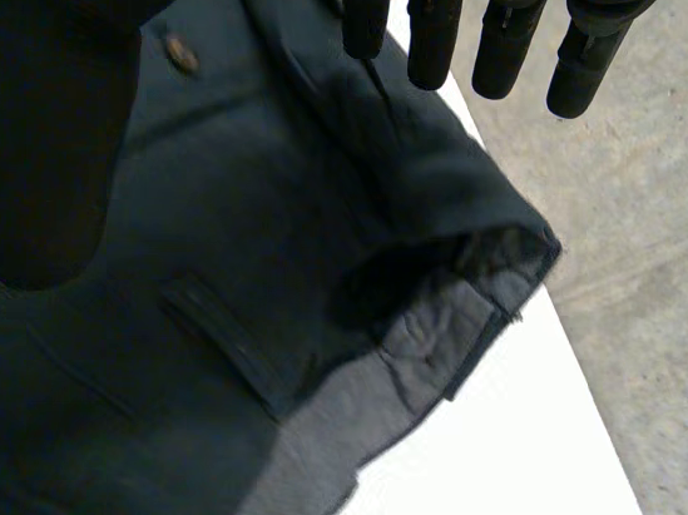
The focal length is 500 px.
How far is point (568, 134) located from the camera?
2.009 ft

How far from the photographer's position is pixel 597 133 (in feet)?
1.926

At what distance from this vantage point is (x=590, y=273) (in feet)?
1.857

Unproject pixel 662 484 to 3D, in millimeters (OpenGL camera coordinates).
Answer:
(312, -223, -482)

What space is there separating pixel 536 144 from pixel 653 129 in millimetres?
134

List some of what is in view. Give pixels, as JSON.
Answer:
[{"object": "button", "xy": [178, 53]}, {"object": "navy cloth", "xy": [260, 246]}]

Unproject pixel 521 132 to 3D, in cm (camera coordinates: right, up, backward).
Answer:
(23.8, 16.8, -65.9)

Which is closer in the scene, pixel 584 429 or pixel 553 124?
pixel 584 429

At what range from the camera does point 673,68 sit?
1.765ft

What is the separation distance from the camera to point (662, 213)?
524 millimetres

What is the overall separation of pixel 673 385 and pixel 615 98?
328mm

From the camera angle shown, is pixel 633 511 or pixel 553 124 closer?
pixel 633 511

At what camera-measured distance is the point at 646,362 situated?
0.511 metres

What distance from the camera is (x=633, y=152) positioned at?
0.555 metres

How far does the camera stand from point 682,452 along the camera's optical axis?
476 millimetres

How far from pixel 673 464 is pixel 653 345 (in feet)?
0.377

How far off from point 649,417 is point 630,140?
11.91 inches
